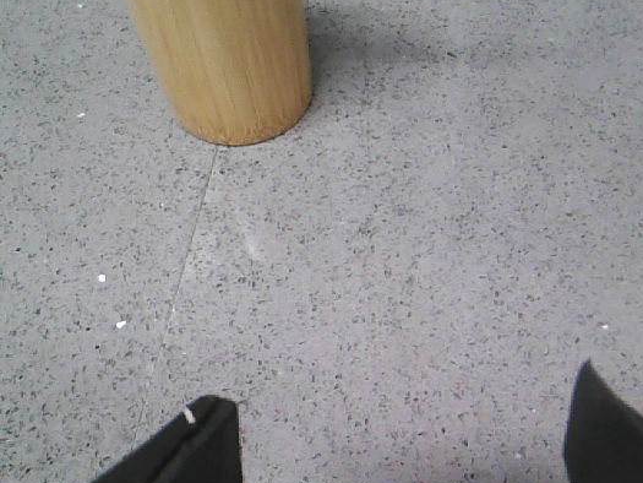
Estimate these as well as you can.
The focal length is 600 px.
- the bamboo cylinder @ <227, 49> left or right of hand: left
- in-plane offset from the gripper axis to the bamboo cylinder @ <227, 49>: 0.077m to the left; 0.067m up
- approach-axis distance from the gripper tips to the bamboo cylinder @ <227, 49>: 0.194m
